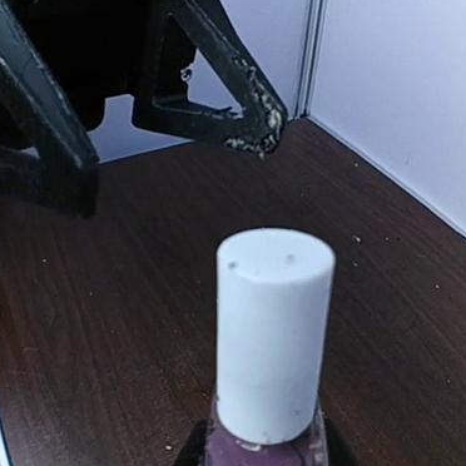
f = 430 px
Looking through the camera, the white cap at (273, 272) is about 5 centimeters away.
